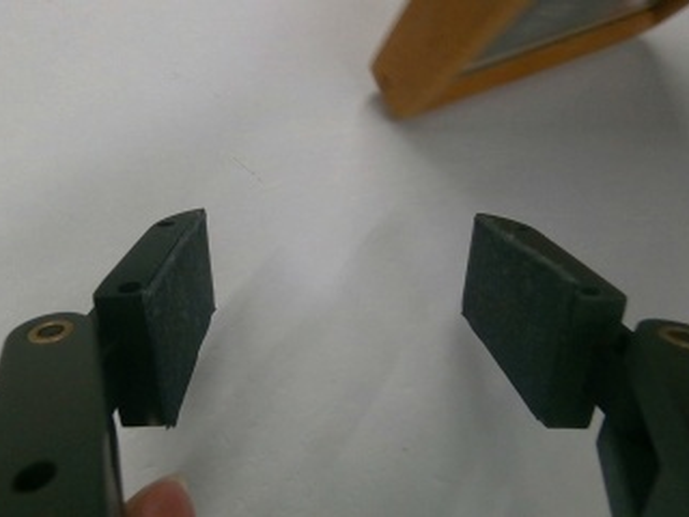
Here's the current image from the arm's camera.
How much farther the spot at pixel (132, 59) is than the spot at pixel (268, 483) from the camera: 2.1 inches.
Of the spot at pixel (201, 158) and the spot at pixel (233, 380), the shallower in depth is the spot at pixel (233, 380).
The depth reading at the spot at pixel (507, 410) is 4.7 inches.
